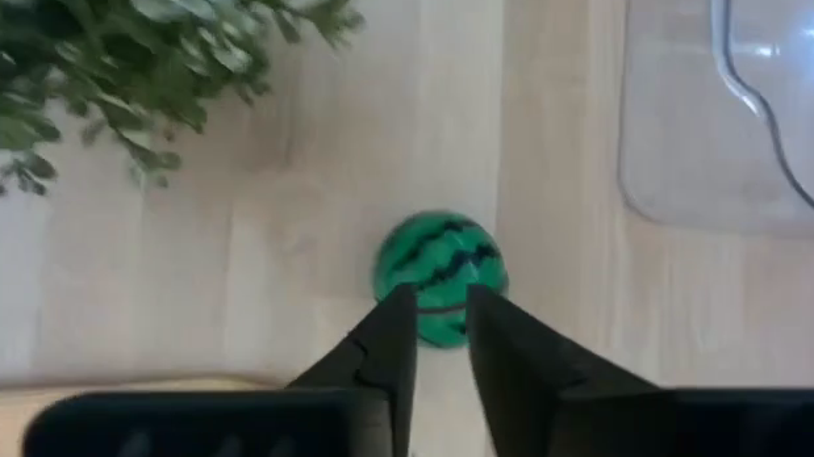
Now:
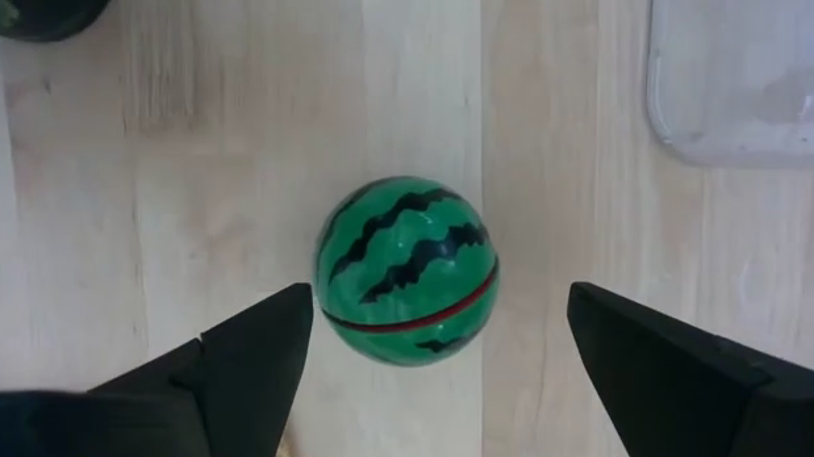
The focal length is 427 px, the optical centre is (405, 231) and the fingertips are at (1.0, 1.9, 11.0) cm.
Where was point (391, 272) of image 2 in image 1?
[435, 272]
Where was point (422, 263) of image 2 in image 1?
[456, 267]
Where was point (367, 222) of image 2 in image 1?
[419, 237]
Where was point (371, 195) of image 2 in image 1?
[421, 219]
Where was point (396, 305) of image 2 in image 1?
[435, 295]
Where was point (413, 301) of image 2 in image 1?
[448, 293]
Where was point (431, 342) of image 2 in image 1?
[459, 324]
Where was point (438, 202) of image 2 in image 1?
[469, 227]
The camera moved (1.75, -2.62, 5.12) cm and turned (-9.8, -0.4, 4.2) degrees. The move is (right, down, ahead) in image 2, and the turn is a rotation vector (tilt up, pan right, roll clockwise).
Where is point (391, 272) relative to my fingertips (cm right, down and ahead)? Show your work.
Same point in image 1: (435, 272)
Lens distortion: small
With the camera's turn undone = (435, 272) rotated by (9.8, 0.4, -4.2) degrees = (438, 196)
Shift in y = 196 - 272 = -76 px
Pixels from centre = 196 - 231 = -35 px
Depth = (focal length * move down - pixels from centre * move ahead) / shift = (427 * (-2.62) - (-35) * 5.12) / (-76) = (-1118.74 - (-179.2)) / (-76) = -939.54 / (-76) = 12.4 cm
Right of the camera = (x - centre x) * depth / focal length = (391 - 405) * 12.4 / 427 = -0.4 cm
Down from the camera = (y - centre y) * depth / focal length = (272 - 231) * 12.4 / 427 = 1.2 cm
Offset = (right, down, depth) - fingertips = (-0.4, 1.2, 12.4) - (1.0, 1.9, 11.0) = (-1.4, -0.7, 1.4) cm
Would the fingertips close on that exact spot? no
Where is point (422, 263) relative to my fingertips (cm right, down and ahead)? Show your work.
Same point in image 1: (456, 267)
Lens distortion: small
With the camera's turn undone = (456, 267) rotated by (9.8, 0.4, -4.2) degrees = (459, 190)
Shift in y = 190 - 263 = -73 px
Pixels from centre = 190 - 231 = -41 px
Depth = (focal length * move down - pixels from centre * move ahead) / shift = (427 * (-2.62) - (-41) * 5.12) / (-73) = (-1118.74 - (-209.92)) / (-73) = -908.82 / (-73) = 12.4 cm
Right of the camera = (x - centre x) * depth / focal length = (422 - 405) * 12.4 / 427 = 0.5 cm
Down from the camera = (y - centre y) * depth / focal length = (263 - 231) * 12.4 / 427 = 0.9 cm
Offset = (right, down, depth) - fingertips = (0.5, 0.9, 12.4) - (1.0, 1.9, 11.0) = (-0.5, -1.0, 1.4) cm
Would the fingertips close on that exact spot? no
